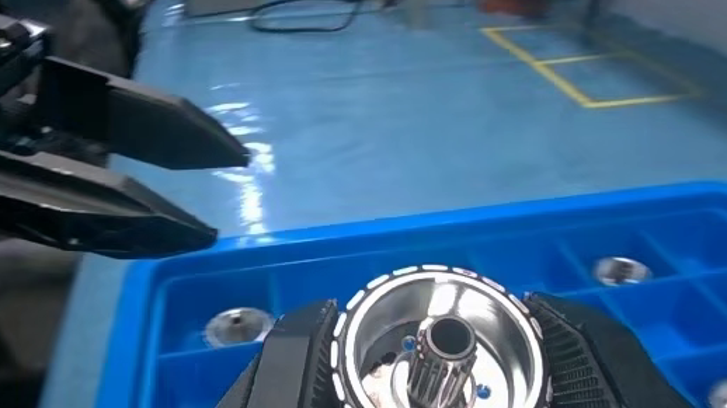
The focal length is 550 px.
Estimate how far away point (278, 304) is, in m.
0.290
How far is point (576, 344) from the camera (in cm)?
8.0
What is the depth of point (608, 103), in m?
0.612
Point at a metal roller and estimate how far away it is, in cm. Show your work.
Location: (441, 373)
Edges: (338, 403), (544, 361)
Apparent size = sqrt((544 - 338)^2 + (403 - 361)^2) = 210 px
Real size ≈ 3.2 cm
Depth = focal length * real size / apparent size = 550 * 3.2 / 210 = 8.4 cm
